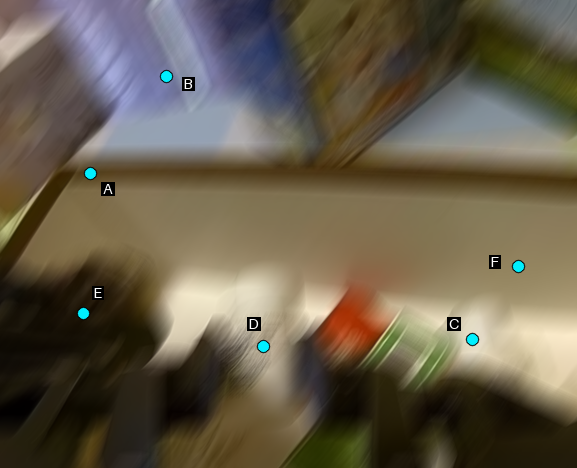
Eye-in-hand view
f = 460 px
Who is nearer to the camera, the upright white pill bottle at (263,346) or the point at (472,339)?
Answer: It looks like the upright white pill bottle at (263,346) is nearer.
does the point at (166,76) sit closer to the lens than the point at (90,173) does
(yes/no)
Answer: no
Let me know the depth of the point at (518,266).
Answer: Close to 20.4 cm.
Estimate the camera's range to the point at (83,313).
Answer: Roughly 18.0 cm from the viewpoint.
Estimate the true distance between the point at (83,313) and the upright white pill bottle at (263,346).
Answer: Around 9.2 cm.
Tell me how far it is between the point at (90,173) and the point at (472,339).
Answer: 21.7 cm
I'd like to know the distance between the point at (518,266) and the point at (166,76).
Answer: The distance is about 137.7 cm.
